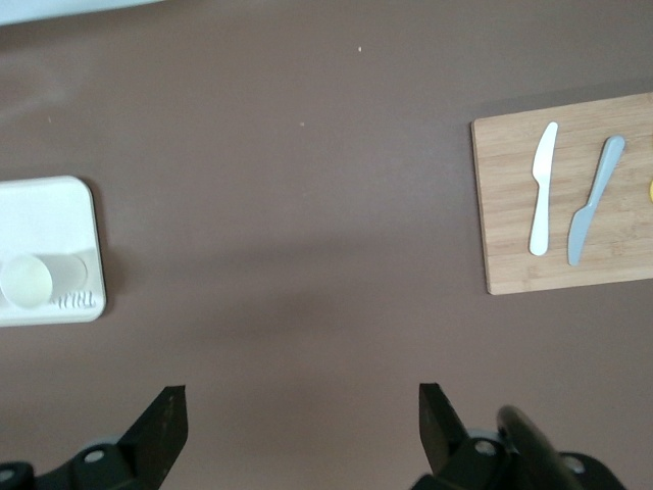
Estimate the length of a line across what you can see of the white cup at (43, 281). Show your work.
Actual span ≈ 6.5 cm
Edge pixels: (43, 255), (43, 303)
Span in the image = 303 − 255 = 48 px
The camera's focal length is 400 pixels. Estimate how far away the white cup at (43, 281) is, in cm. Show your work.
Distance = focal length × actual span ÷ span in the image = 400 × 6.5 ÷ 48 = 54.2 cm
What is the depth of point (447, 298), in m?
0.56
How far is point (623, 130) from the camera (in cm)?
50.6
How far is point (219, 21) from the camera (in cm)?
54.8
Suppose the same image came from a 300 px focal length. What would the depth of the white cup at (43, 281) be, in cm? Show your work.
Distance = focal length × actual span ÷ span in the image = 300 × 6.5 ÷ 48 = 40.6 cm
